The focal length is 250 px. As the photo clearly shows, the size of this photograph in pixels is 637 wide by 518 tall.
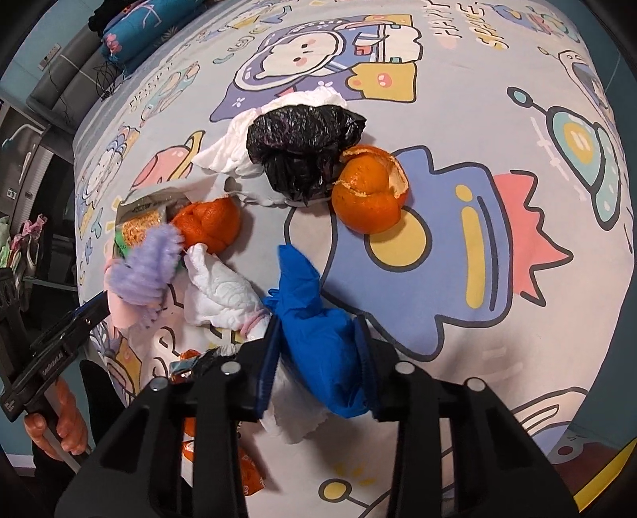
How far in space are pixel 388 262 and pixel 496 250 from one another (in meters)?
0.074

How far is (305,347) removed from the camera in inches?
3.85

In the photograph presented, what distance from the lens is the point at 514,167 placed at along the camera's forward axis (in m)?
0.132

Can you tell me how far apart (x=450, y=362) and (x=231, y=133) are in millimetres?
252

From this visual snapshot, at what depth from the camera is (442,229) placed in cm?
14.4

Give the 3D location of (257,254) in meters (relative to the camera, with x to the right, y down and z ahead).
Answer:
(-0.045, -0.003, 0.178)

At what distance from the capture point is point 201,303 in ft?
0.497

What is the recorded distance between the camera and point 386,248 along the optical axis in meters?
0.153

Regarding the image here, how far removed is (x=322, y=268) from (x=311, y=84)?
201 mm

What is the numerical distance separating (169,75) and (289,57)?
1.390ft

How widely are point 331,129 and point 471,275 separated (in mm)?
128

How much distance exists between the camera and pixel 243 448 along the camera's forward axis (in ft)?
0.460

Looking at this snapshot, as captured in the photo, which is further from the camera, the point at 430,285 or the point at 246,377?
the point at 430,285

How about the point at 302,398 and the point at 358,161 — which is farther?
the point at 358,161

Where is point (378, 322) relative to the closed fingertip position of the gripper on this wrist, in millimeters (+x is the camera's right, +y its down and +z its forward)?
(35, 2, 12)

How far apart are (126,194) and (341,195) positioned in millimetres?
344

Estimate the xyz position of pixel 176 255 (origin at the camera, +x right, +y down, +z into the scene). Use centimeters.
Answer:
(-9.8, -0.2, 14.9)

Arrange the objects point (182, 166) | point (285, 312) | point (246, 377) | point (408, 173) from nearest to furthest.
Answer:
point (246, 377)
point (285, 312)
point (408, 173)
point (182, 166)

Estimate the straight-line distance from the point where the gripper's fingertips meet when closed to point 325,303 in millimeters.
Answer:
27

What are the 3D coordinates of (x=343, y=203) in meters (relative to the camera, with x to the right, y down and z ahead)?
(0.015, -0.034, 0.144)

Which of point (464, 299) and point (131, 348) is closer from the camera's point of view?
point (464, 299)

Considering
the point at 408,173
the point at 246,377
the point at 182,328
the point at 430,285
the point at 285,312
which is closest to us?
the point at 246,377

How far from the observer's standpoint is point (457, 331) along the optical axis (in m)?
0.125

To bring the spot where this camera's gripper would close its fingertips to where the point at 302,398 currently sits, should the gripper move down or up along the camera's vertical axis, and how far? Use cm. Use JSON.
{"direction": "down", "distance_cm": 3.5}

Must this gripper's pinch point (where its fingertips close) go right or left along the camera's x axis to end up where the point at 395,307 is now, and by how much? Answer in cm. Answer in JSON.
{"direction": "right", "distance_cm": 4.5}

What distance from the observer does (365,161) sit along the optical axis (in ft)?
0.472

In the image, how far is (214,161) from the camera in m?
0.206
